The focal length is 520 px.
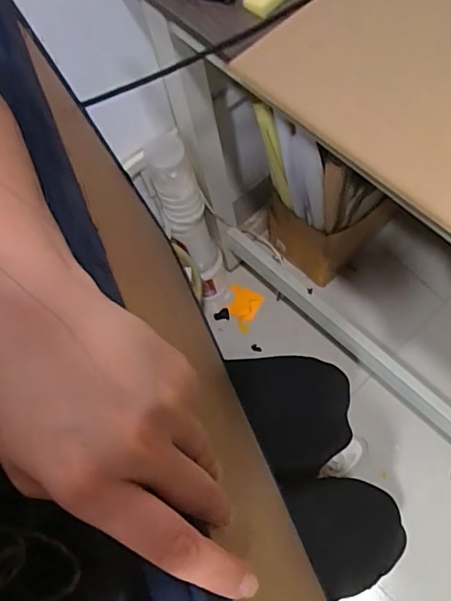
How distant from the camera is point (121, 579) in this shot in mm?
290

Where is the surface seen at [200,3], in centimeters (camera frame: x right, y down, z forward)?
(-2.3, -36.1, 71.2)

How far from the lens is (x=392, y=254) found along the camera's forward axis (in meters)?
1.276

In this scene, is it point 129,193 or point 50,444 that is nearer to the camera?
point 50,444

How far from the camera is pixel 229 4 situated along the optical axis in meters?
0.696

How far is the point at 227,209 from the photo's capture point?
125.5 cm

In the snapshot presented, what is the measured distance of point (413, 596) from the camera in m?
0.966

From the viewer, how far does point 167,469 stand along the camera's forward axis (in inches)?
8.12

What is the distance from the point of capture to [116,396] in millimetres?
207

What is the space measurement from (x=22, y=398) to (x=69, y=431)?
0.081 ft

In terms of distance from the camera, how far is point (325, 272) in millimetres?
1246

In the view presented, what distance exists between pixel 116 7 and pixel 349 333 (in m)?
0.664

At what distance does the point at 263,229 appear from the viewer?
4.291ft

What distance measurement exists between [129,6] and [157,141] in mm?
240

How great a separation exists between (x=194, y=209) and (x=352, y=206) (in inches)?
12.09

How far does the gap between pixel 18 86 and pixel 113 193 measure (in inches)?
8.52

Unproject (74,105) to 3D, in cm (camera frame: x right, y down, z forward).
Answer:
(-14.5, -19.1, 58.7)

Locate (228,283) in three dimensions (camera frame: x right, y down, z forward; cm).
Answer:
(1.7, -3.6, 136.8)

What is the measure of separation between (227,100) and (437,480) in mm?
888
